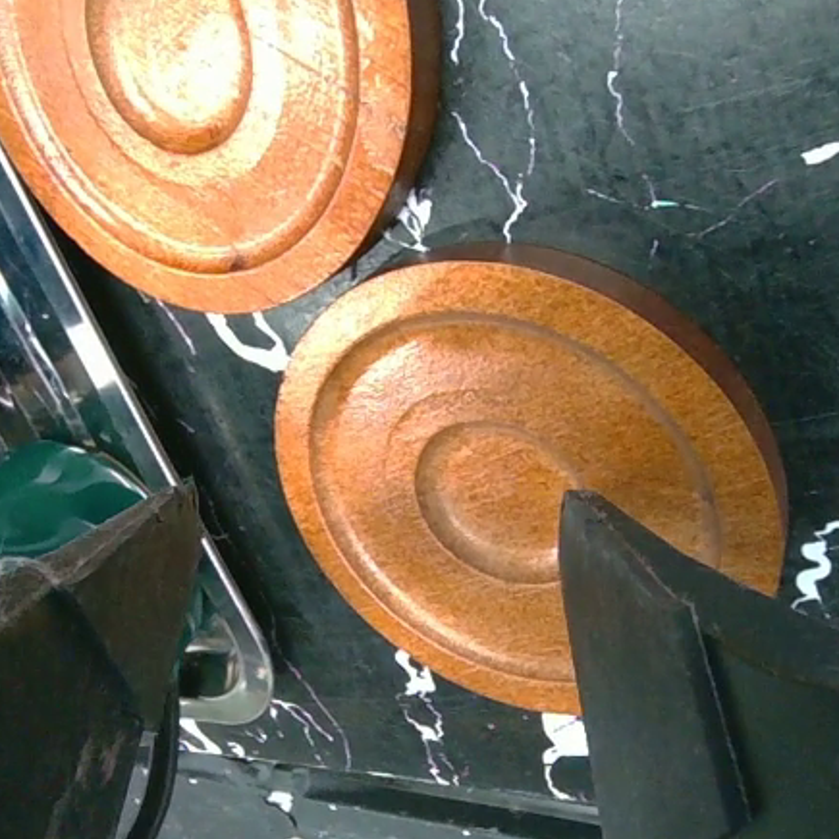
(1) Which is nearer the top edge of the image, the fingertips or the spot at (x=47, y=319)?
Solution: the spot at (x=47, y=319)
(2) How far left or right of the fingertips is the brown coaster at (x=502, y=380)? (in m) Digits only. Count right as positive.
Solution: +0.025
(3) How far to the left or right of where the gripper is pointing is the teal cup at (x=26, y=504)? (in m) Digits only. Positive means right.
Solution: -0.095
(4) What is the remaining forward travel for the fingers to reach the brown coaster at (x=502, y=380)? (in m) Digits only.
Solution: 0.024
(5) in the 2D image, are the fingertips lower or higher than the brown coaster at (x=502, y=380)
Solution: lower
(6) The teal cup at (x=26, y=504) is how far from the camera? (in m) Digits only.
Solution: 0.220
